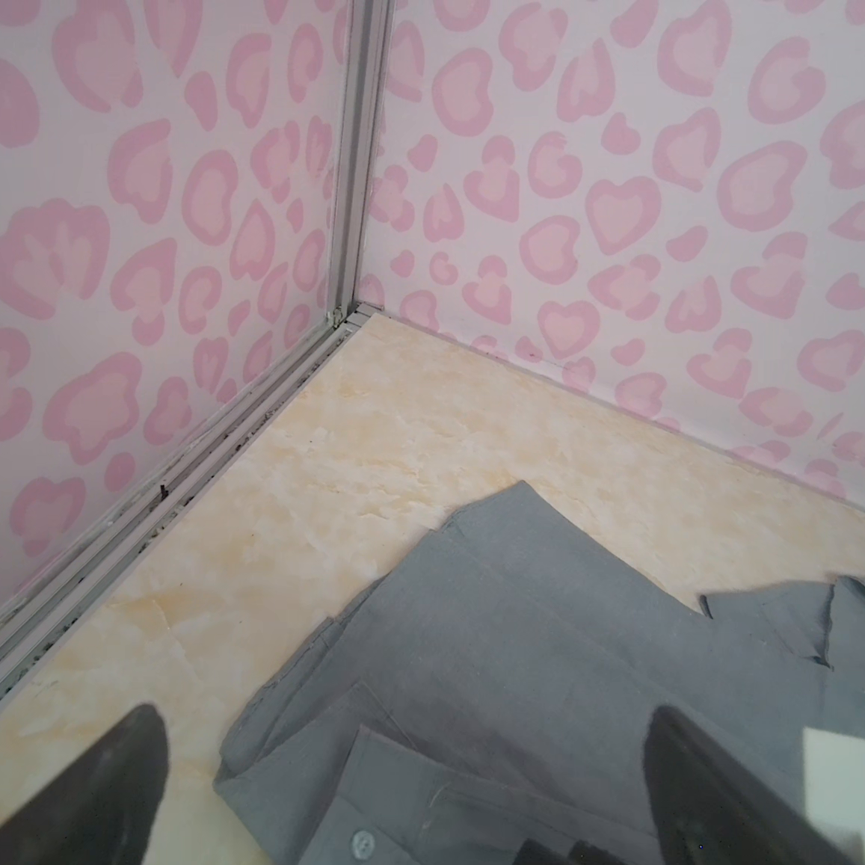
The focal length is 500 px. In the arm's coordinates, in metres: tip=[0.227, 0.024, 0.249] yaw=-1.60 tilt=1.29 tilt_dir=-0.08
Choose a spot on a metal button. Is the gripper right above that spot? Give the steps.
Metal button: at (361, 845)
Spot straight below the gripper: below the picture
Error right in the picture ≈ 0.027 m
Error up in the picture ≈ 0.030 m
Picture right, in the arm's axes = (cos(yaw), sin(yaw)) = (cos(-1.60), sin(-1.60)) = (-0.029, -1.000)
Picture up, in the arm's axes = (-sin(yaw), cos(yaw)) = (1.000, -0.029)
Move = error right × picture right + error up × picture up = 0.027 × (-0.029, -1.000) + 0.030 × (1.000, -0.029) = (0.029, -0.028) m
Goal = tip + move = (0.227, 0.024) + (0.029, -0.028) = (0.256, -0.004) m
Length of the move = √(0.029² + (-0.028)²) = 0.040 m
Lined up (within 0.02 m)? 0.040 ≥ 0.02, so no
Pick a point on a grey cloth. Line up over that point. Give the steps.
Grey cloth: at (505, 659)
Spot straight below the gripper: below the picture
Error right in the picture ≈ 0.129 m
Error up in the picture ≈ 0.138 m
Picture right, in the arm's axes = (cos(yaw), sin(yaw)) = (cos(-1.60), sin(-1.60)) = (-0.029, -1.000)
Picture up, in the arm's axes = (-sin(yaw), cos(yaw)) = (1.000, -0.029)
Move = error right × picture right + error up × picture up = 0.129 × (-0.029, -1.000) + 0.138 × (1.000, -0.029) = (0.134, -0.133) m
Goal = tip + move = (0.227, 0.024) + (0.134, -0.133) = (0.361, -0.109) m
Length of the move = √(0.134² + (-0.133)²) = 0.189 m
Lined up to begin with (within 0.02 m)? 0.189 ≥ 0.02, so no
